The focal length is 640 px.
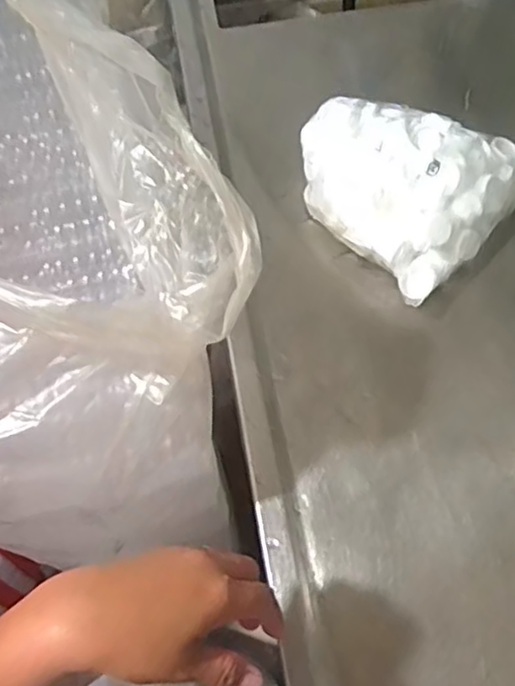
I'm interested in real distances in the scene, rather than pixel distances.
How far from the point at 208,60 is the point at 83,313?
0.55m

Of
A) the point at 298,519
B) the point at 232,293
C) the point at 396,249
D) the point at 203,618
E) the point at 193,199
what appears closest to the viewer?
the point at 203,618

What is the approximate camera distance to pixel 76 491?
0.51 meters

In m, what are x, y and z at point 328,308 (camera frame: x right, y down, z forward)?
(0.075, -0.036, 0.675)

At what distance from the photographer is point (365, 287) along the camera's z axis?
68.5cm

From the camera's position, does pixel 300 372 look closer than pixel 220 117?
Yes

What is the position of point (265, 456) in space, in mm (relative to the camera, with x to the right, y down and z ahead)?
(7, 104, 586)

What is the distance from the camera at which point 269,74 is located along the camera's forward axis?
0.84 m

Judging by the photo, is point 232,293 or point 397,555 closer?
point 232,293

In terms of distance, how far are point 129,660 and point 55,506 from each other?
7.99 inches

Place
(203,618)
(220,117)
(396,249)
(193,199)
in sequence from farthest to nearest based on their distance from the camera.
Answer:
(220,117) > (396,249) > (193,199) > (203,618)

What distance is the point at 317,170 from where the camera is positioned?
672 millimetres

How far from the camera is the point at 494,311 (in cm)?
64.1

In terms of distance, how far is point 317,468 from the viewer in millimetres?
584

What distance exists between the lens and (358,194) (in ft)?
2.13

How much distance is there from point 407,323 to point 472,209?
0.13 m

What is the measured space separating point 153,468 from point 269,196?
0.36m

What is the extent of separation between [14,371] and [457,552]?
0.40 m

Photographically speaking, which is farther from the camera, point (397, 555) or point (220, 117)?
point (220, 117)

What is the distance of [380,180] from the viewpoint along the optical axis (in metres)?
0.65

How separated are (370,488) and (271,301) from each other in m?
0.22

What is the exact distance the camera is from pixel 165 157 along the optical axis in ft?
1.72

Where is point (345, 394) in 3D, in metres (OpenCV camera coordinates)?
(0.086, 0.050, 0.629)
